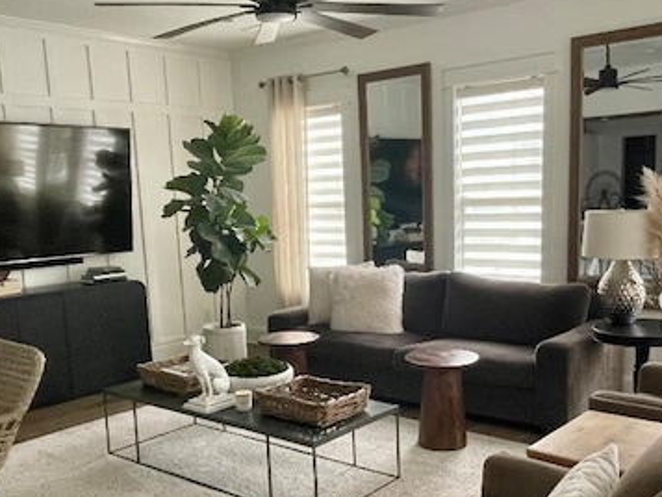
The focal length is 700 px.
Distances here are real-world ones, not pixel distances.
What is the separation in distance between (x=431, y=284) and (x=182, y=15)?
2661 millimetres

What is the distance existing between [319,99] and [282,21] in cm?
266

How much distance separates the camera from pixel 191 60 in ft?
21.6

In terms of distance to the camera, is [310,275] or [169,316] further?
[169,316]

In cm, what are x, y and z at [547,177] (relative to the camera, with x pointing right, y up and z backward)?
(150, 49, -485)

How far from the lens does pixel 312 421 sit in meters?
3.08

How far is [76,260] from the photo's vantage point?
577cm

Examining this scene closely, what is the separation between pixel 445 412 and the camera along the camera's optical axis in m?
3.82

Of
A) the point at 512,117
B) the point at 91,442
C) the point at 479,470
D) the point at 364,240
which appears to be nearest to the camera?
the point at 479,470

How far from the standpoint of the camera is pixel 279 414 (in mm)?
3225

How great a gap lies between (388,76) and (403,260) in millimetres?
1449

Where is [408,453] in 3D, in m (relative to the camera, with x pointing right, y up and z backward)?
(0.43, -1.14, -3.80)

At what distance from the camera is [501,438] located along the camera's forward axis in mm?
4002

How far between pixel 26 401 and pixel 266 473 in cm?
170

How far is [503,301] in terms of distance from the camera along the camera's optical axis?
15.3 ft

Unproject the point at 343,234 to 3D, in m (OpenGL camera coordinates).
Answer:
(0.12, 0.11, -6.16)

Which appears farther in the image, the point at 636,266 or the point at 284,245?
the point at 284,245

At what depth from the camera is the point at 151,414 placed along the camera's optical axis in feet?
15.5

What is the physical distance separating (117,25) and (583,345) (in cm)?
415

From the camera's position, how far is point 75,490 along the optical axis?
3.51 m

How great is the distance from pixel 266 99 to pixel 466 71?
2125 mm

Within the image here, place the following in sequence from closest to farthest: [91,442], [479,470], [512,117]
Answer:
[479,470], [91,442], [512,117]
